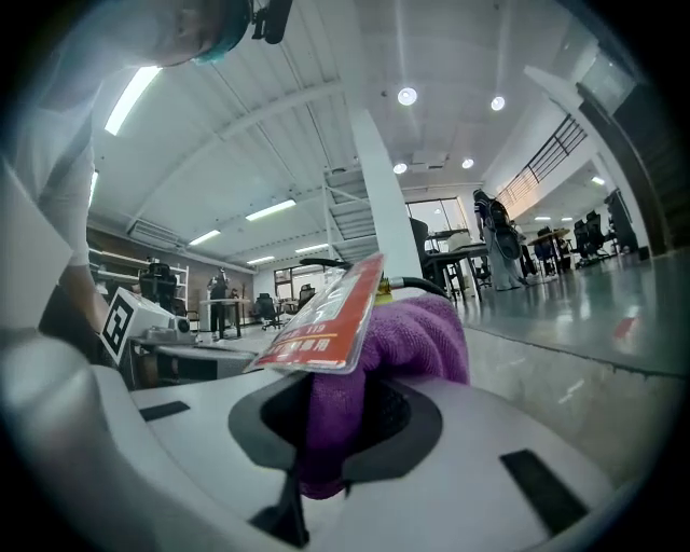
At what distance from the camera does the cloth at (403,340) appear in cm?
Answer: 7.8 centimeters.
depth check: the spot at pixel (395,247) vs the spot at pixel (484,329), which is farther
Answer: The spot at pixel (395,247).
What distance separates the spot at pixel (360,385) from the camera in cm?
Answer: 7.6 centimeters.
dist the spot at pixel (395,247) to the cloth at (403,340) in cm?
Answer: 116.8 centimeters.
